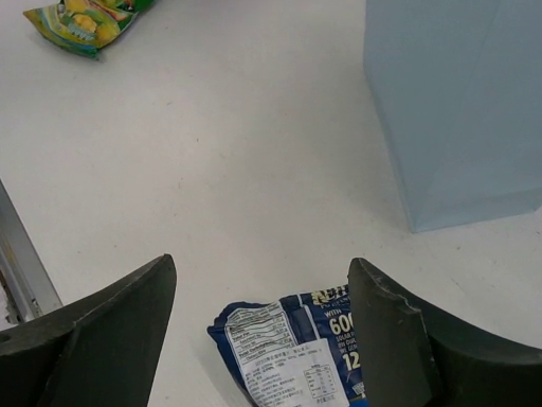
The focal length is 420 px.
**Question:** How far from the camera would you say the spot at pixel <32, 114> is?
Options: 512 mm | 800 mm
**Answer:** 512 mm

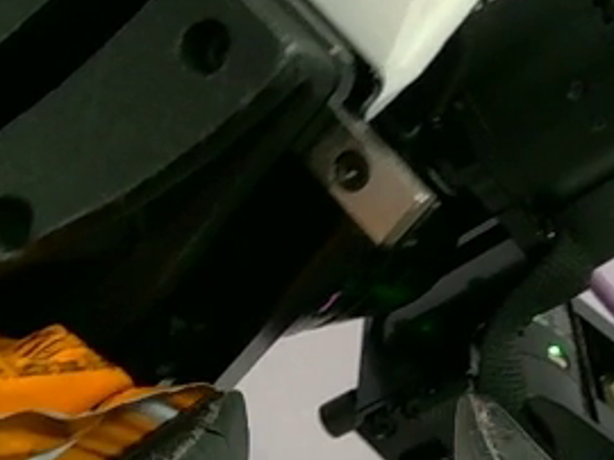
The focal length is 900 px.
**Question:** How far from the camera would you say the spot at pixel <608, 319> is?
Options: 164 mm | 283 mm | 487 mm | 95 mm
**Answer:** 283 mm

